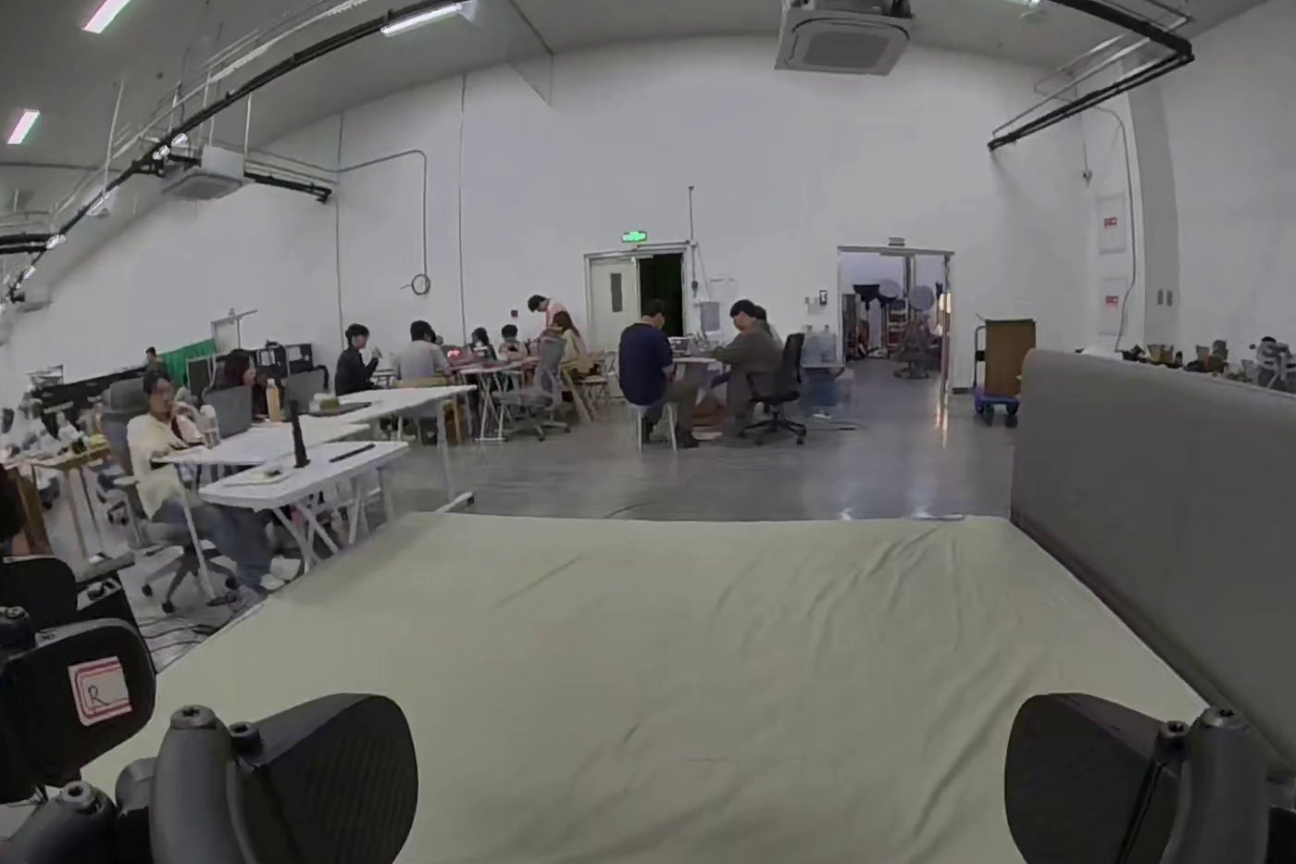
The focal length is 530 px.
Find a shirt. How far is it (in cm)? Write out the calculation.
Location: (646, 356)
Opposite edges: (645, 323), (645, 406)
Apparent size = 406 - 323 = 83 px
Real size ≈ 66.6 cm
Distance = focal length × real size / apparent size = 530 × 66.6 / 83 = 425.3 cm
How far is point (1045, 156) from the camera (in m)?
6.021
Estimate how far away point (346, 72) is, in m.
5.217
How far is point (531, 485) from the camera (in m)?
3.611
